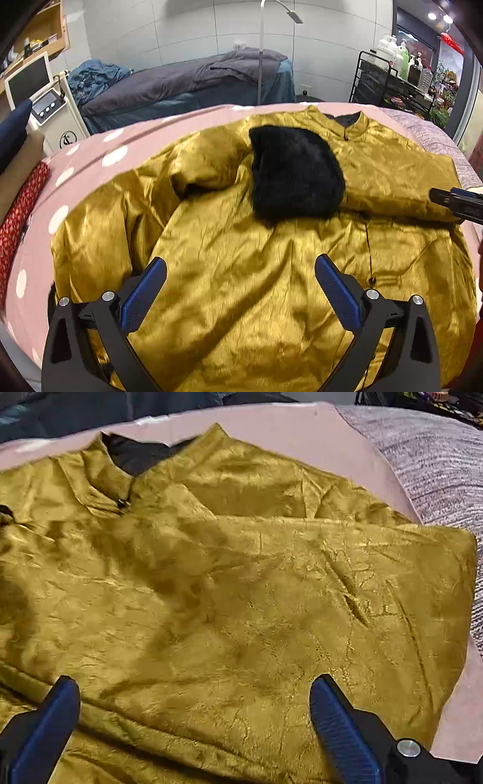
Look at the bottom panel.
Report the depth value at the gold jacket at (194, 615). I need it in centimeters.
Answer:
18.9 cm
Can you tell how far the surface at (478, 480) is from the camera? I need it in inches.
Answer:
10.4 in
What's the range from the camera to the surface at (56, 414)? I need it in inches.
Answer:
28.1 in
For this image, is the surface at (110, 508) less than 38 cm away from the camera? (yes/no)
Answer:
yes
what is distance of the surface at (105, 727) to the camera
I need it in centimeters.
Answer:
15.6 cm
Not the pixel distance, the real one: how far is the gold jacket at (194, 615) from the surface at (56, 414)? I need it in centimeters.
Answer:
83.7 cm
